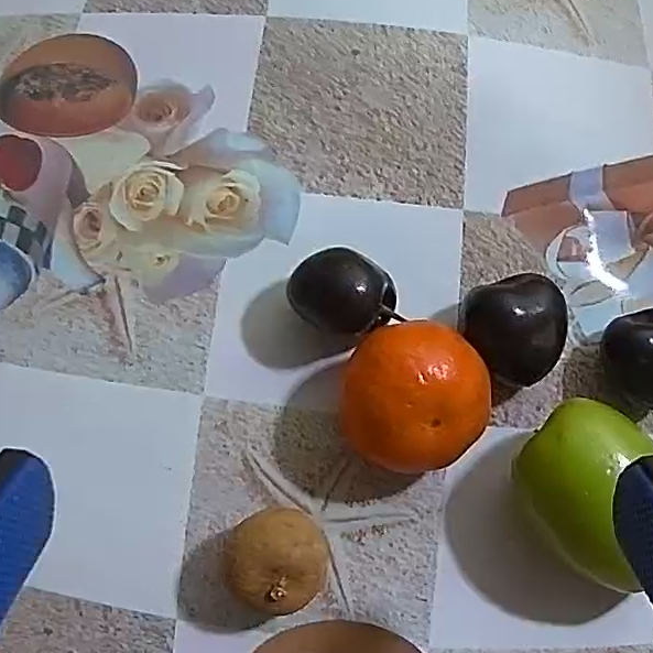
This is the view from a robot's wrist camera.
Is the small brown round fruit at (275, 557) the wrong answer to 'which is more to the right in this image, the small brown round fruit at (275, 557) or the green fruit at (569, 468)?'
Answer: yes
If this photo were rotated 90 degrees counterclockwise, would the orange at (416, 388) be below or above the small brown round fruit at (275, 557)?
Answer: above
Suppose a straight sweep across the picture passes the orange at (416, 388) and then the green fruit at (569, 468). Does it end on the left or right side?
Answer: right
